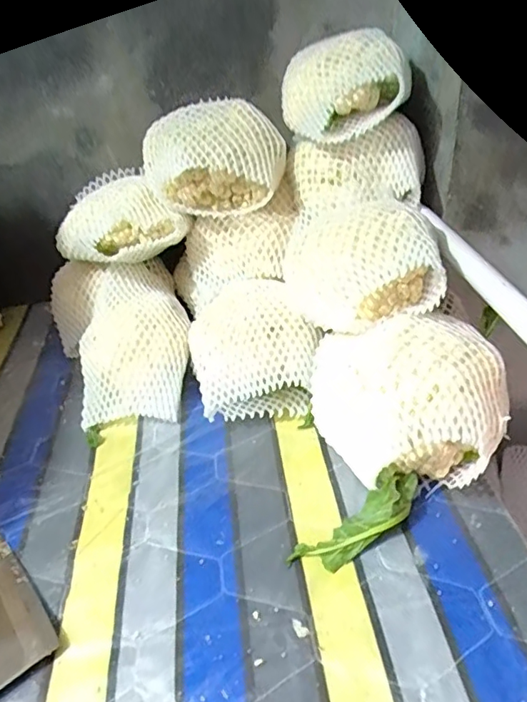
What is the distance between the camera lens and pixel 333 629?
47.6cm

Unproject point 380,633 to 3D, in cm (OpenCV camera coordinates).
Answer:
(10.0, 24.0, 46.8)

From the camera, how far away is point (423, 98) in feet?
2.48

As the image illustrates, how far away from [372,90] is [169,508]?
0.56 meters

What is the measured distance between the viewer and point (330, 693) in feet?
1.43

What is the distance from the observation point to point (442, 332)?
1.939 feet

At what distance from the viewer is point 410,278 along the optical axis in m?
0.62

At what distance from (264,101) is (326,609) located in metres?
0.71

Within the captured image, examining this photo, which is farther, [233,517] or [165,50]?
[165,50]

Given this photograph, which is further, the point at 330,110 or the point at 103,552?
the point at 330,110

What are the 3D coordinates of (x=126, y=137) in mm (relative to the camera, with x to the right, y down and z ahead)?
(-208, -325, 839)

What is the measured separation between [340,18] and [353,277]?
17.33 inches

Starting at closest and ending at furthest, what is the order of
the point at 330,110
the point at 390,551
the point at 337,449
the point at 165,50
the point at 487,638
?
1. the point at 487,638
2. the point at 390,551
3. the point at 337,449
4. the point at 330,110
5. the point at 165,50

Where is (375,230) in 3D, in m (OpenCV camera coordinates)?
(0.126, -0.136, 0.620)

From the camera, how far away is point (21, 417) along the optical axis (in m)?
0.73

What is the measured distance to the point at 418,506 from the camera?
56.8 cm

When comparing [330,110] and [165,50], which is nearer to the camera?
[330,110]

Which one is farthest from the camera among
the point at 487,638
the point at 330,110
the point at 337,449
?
the point at 330,110

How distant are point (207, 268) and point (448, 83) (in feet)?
1.27

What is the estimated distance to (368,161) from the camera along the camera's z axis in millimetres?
722

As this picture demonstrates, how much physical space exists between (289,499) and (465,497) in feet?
0.61

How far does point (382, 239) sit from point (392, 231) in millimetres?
15

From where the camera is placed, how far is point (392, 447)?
0.54 meters
